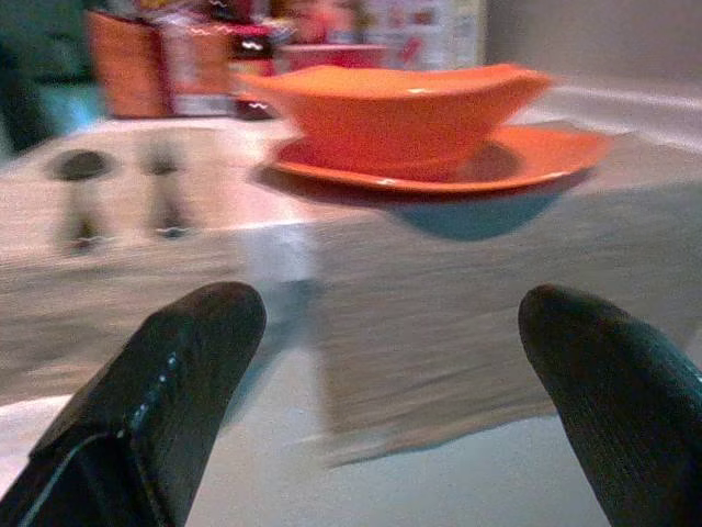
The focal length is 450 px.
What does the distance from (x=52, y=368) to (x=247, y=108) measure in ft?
1.457

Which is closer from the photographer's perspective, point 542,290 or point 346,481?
point 542,290

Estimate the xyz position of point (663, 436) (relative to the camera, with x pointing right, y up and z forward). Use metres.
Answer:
(0.042, -0.024, 0.060)

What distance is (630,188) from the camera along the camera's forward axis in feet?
0.948

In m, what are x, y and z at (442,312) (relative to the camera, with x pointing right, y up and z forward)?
(0.058, -0.035, 0.296)

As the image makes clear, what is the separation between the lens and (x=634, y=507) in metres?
0.066

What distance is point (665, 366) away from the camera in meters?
0.064

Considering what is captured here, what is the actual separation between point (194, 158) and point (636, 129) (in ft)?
1.382

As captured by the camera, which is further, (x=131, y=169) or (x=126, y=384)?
(x=131, y=169)

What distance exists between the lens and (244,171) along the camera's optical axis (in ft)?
1.114

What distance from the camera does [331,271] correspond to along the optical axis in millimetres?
258

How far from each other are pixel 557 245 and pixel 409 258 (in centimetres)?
10.3

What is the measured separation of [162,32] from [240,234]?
47.7 cm

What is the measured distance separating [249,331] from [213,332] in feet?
0.063

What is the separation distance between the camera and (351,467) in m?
0.362

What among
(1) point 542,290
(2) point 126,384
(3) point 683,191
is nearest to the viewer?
(2) point 126,384

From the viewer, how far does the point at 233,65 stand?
594 millimetres

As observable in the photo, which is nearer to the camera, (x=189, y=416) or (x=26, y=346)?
(x=189, y=416)

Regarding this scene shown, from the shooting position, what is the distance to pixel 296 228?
0.243m

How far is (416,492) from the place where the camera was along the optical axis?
1.308 feet

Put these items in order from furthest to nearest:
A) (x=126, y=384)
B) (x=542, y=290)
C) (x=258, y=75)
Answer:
(x=258, y=75), (x=542, y=290), (x=126, y=384)

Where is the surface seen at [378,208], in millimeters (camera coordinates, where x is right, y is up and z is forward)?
(14, 30, 256)

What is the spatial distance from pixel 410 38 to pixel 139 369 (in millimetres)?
611
